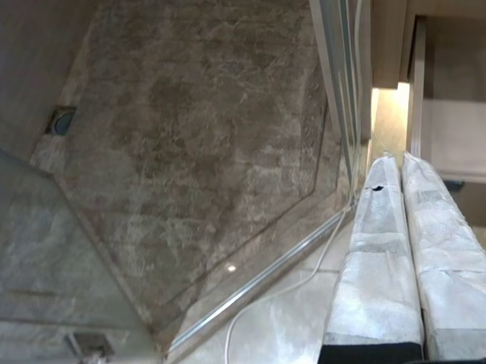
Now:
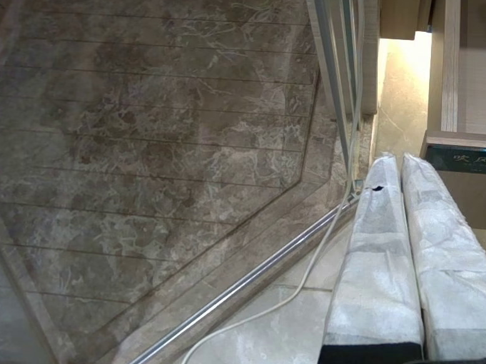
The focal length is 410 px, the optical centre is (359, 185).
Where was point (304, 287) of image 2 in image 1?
[318, 270]
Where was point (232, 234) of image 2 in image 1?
[263, 231]
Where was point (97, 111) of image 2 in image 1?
[155, 138]
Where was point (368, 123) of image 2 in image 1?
[364, 146]
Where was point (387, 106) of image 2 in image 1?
[379, 132]
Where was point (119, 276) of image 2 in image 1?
[181, 263]
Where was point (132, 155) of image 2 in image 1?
[185, 172]
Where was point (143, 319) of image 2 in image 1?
[200, 294]
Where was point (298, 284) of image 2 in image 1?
[314, 267]
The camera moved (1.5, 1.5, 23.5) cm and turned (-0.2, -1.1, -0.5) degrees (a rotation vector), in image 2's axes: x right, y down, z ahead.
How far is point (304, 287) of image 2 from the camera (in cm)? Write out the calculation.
Same point in image 1: (318, 270)
Lens distortion: small
Without the rotation = (318, 270) rotated by (0.2, 1.1, 0.5) degrees = (325, 268)
Parallax in x = 325 - 304 = 21 px
Pixels from centre = 325 - 359 = -34 px
Depth = (focal length * move right - pixels from centre * move ahead) / parallax = (410 * 1.5 - (-34) * 23.5) / 21 = (615 - (-799)) / 21 = 1414 / 21 = 67.3 cm
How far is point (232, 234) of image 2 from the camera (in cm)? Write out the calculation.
Same point in image 1: (263, 231)
Lens distortion: small
Without the rotation = (263, 231) rotated by (0.2, 1.1, 0.5) degrees = (271, 229)
Parallax in x = 271 - 232 = 39 px
Pixels from centre = 271 - 359 = -88 px
Depth = (focal length * move right - pixels from centre * move ahead) / parallax = (410 * 1.5 - (-88) * 23.5) / 39 = (615 - (-2068)) / 39 = 2683 / 39 = 68.8 cm
